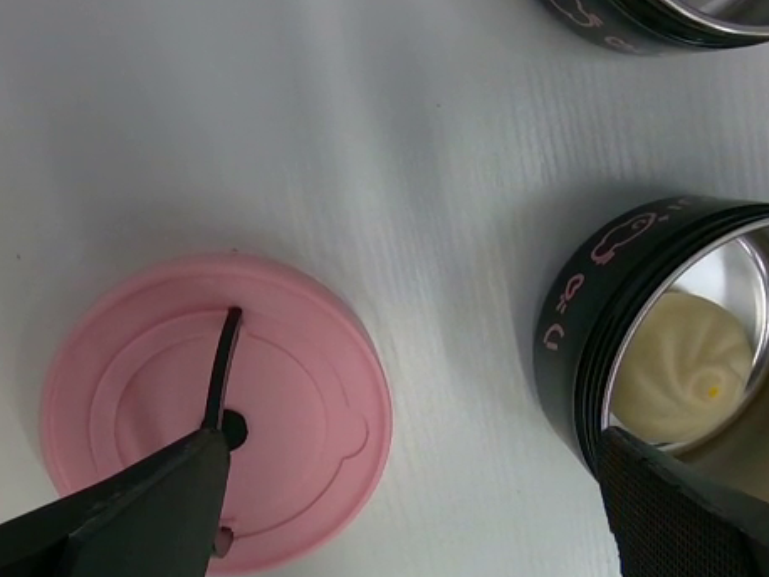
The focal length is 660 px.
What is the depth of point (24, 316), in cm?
22.5
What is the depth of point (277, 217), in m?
0.230
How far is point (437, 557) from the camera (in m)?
0.290
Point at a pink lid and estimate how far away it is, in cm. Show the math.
Pixel: (130, 374)
Endpoints: (77, 328), (373, 487)
Size in pixels = √((373 - 77)² + (487 - 328)²) = 336 px
Real size ≈ 11.9 cm
Depth = focal length · real size / size in pixels = 660 · 11.9 / 336 = 23.4 cm
